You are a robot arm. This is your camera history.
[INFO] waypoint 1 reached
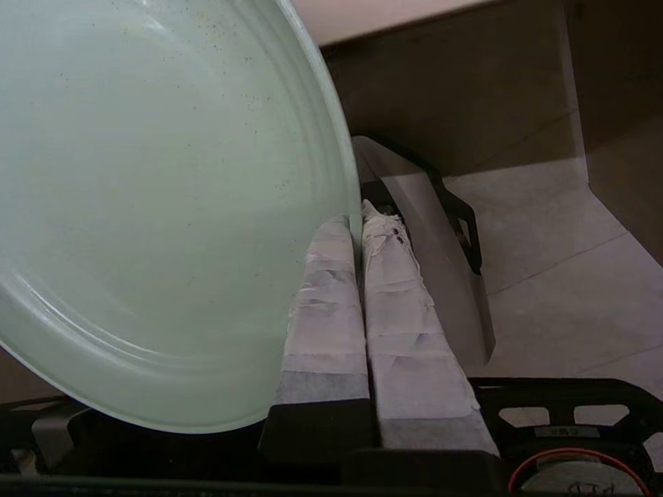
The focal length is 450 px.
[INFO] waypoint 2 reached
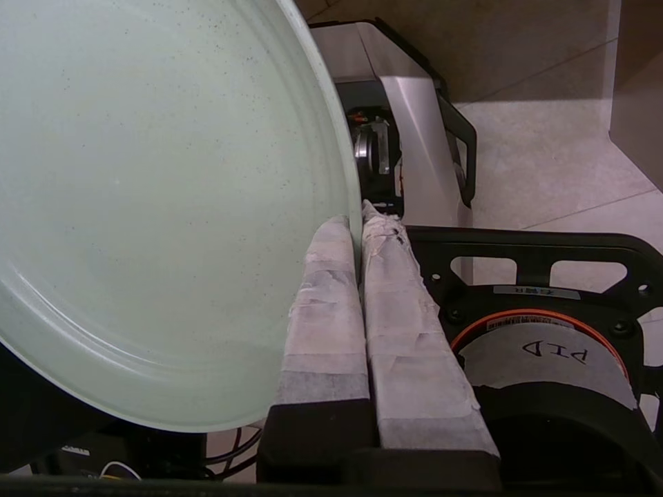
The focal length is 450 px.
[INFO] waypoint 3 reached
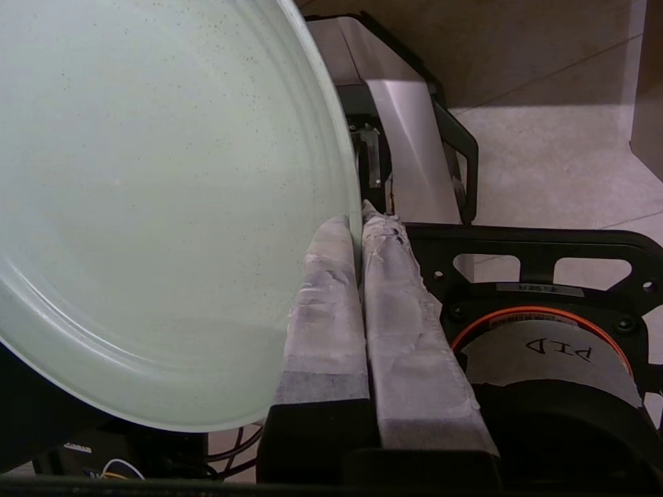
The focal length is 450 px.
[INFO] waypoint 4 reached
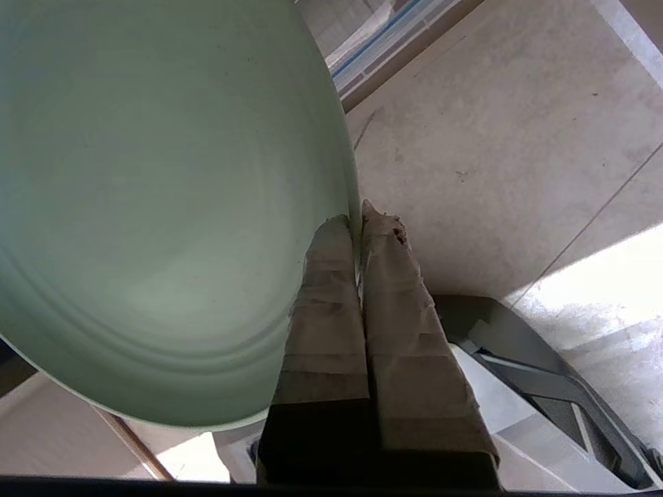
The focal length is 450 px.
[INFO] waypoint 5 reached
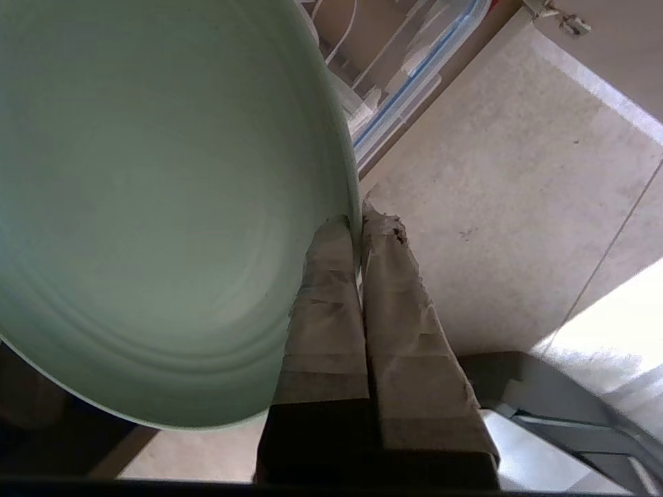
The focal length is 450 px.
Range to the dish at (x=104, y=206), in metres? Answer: around 0.182 m
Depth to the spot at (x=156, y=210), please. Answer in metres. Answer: around 0.178 m
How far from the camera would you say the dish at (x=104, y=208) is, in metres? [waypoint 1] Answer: around 0.182 m
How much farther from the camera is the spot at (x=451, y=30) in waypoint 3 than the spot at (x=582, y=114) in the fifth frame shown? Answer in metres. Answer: 0.287 m
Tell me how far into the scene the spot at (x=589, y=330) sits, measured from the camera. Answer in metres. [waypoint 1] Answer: around 1.227 m
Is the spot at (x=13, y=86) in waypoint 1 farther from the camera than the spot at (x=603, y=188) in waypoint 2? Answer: no
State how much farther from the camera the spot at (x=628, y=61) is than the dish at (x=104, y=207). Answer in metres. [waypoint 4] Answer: around 0.349 m
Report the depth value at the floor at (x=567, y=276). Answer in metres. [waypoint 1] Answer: around 1.175 m
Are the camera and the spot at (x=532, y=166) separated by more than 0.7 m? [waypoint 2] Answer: yes
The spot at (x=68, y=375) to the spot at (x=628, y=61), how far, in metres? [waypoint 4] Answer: around 0.638 m
